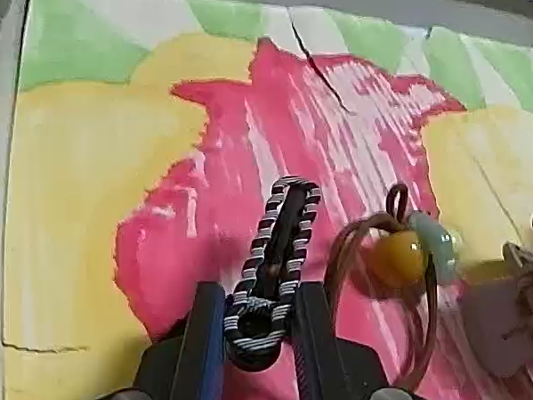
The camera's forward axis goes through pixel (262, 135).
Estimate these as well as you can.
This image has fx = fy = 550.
- Tell me the coordinates of the yellow bead in the camera's frame of reference, where the axes are x right, y down, z forward, in centimetres.
= (4.1, 3.0, 15.8)
